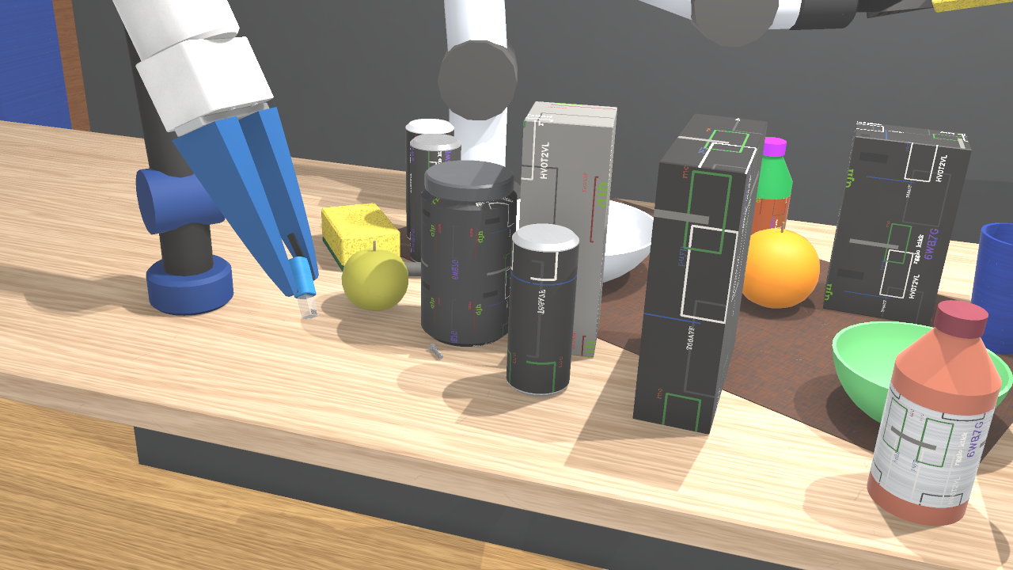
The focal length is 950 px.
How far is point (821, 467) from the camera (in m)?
0.698
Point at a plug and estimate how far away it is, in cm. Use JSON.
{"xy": [304, 287], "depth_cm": 65.2}
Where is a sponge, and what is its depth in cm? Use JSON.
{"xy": [357, 230], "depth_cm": 99.8}
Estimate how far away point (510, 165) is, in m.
1.586
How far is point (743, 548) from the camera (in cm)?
64.3
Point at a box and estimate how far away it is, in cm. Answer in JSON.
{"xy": [697, 269], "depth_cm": 68.4}
